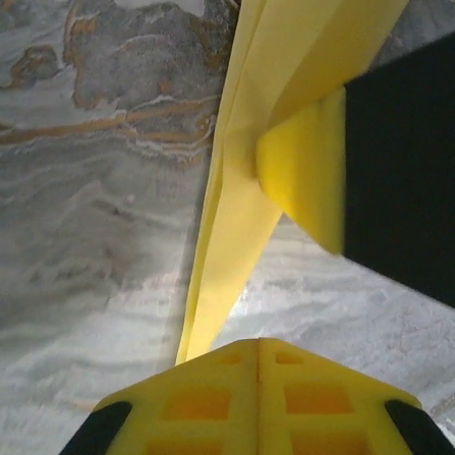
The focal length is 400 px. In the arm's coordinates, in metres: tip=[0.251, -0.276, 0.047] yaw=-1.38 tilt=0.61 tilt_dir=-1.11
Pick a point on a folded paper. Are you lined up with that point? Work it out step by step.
Folded paper: at (235, 222)
Where the gripper would land if lowered vertically: (197, 305)
Offset right in the image ≈ 0.014 m
Offset up in the image ≈ 0.024 m
Image right, in the arm's axes = (cos(yaw), sin(yaw)) = (cos(-1.38), sin(-1.38)) = (0.190, -0.982)
Image up, in the arm's axes = (-sin(yaw), cos(yaw)) = (0.982, 0.190)
Move = offset right × image right + offset up × image up = 0.014 × (0.190, -0.982) + 0.024 × (0.982, 0.190) = (0.026, -0.009) m
Target = tip + move = (0.251, -0.276) + (0.026, -0.009) = (0.277, -0.285) m
Length of the move = √(0.026² + (-0.009)²) = 0.028 m
Lined up (within 0.02 m)? 0.028 ≥ 0.02, so no
